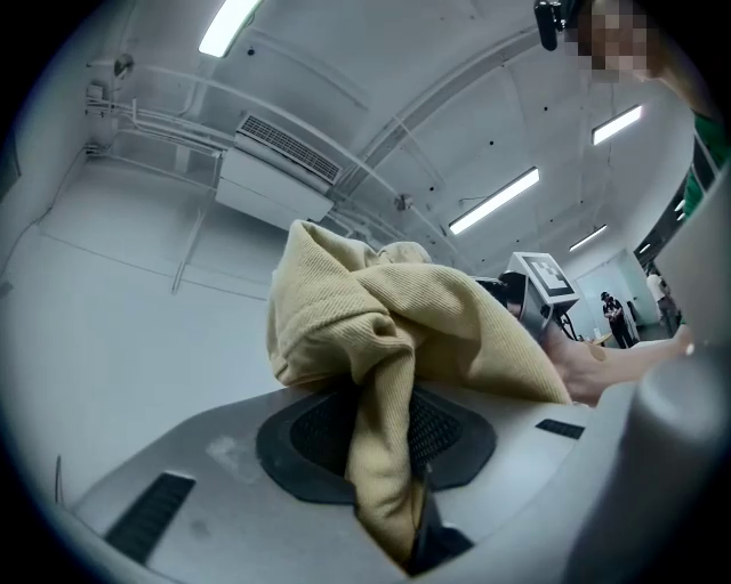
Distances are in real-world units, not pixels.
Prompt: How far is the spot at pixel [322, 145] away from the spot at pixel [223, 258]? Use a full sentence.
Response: The vector from the spot at pixel [322, 145] to the spot at pixel [223, 258] has a length of 4.7 feet.

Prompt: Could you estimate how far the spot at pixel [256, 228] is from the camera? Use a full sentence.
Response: The spot at pixel [256, 228] has a depth from the camera of 5.1 feet.

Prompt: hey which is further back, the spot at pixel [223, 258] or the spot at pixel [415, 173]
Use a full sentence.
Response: Of the spot at pixel [223, 258] and the spot at pixel [415, 173], the one farther from the camera is the spot at pixel [415, 173].

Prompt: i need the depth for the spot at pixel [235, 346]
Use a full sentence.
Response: The z-distance from the camera to the spot at pixel [235, 346] is 3.4 feet.

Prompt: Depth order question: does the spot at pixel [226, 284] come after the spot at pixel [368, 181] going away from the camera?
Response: No

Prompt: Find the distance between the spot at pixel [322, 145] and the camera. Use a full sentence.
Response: The distance between the lens and the spot at pixel [322, 145] is 4.6 feet.

